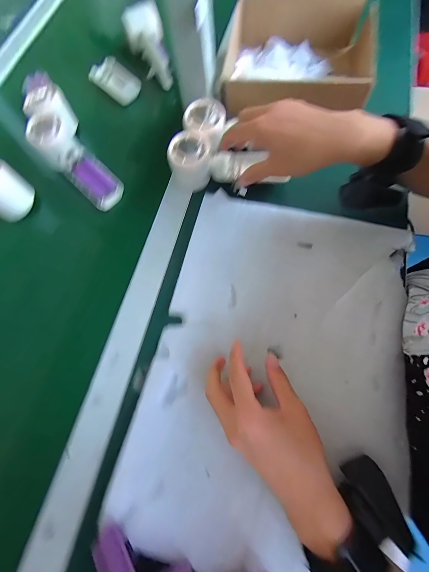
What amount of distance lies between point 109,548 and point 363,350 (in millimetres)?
306

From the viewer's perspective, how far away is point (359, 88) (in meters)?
0.34

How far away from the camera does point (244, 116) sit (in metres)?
0.30

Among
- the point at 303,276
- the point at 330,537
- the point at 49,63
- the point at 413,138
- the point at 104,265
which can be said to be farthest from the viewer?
the point at 49,63

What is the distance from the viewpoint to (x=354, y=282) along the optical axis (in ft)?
1.05

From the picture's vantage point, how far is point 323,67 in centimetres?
44.7

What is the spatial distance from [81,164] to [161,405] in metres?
0.36

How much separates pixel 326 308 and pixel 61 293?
1.839 feet

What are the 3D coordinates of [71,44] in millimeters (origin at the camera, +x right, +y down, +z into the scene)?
(-645, -1091, 1200)

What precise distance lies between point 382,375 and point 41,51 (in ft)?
5.82

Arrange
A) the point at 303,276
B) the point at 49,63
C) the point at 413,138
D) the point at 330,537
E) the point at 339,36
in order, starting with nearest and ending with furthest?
the point at 330,537
the point at 413,138
the point at 303,276
the point at 339,36
the point at 49,63

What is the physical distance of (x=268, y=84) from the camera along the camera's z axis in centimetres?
35.9

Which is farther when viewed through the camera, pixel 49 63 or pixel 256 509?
pixel 49 63

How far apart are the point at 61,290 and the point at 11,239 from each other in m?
0.15

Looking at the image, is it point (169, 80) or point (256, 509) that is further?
point (169, 80)

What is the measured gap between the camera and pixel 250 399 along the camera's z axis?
234 millimetres

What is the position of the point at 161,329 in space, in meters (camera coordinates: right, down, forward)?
(-0.065, 0.054, 0.325)

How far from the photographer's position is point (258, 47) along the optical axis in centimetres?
47.3

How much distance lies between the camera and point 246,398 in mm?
234

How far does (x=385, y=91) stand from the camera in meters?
0.88

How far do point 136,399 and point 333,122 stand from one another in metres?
0.35

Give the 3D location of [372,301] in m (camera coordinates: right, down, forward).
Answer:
(0.183, 0.018, 0.307)

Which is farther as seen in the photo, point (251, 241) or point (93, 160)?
point (93, 160)
